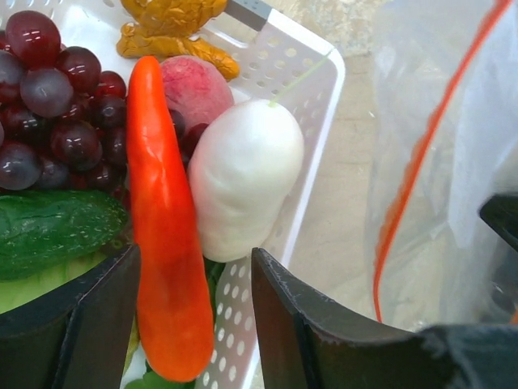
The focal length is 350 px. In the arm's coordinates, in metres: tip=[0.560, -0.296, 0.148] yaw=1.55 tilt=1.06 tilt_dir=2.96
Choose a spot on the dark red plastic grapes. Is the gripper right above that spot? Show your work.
Dark red plastic grapes: at (14, 94)
Where the gripper would land: (180, 255)
Gap right in the image ≈ -0.077 m
Gap up in the image ≈ 0.063 m
Image right, in the arm's axes = (cos(yaw), sin(yaw)) = (cos(1.55), sin(1.55)) = (0.021, 1.000)
Image up, in the arm's axes = (-sin(yaw), cos(yaw)) = (-1.000, 0.021)
Move = gap right * image right + gap up * image up = -0.077 * (0.021, 1.000) + 0.063 * (-1.000, 0.021) = (-0.065, -0.076) m
New position = tip + move = (0.560, -0.296) + (-0.065, -0.076) = (0.495, -0.372) m
Distance to move = sqrt((-0.065)^2 + (-0.076)^2) = 0.100 m
Lined up (within 0.02 m)? 0.100 >= 0.02, so no
